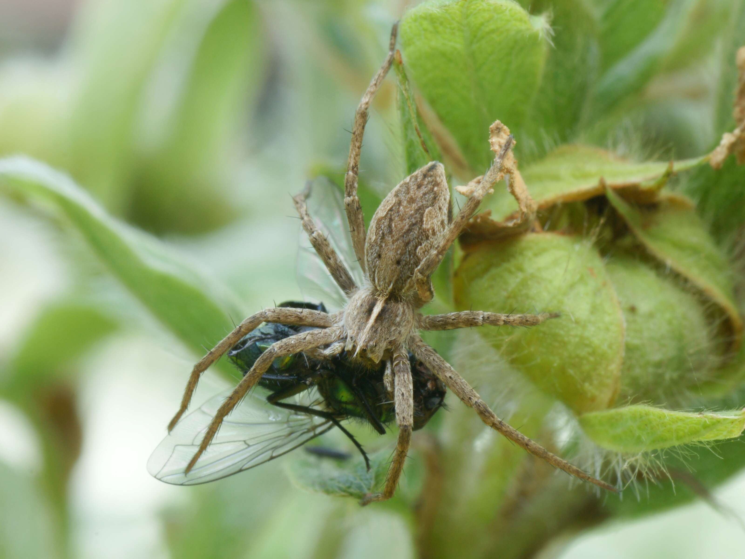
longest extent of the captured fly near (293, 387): 1.5 centimetres
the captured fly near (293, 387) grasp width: 0.9 centimetres
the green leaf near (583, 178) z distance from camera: 5.5 centimetres
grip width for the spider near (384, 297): 2.1 centimetres
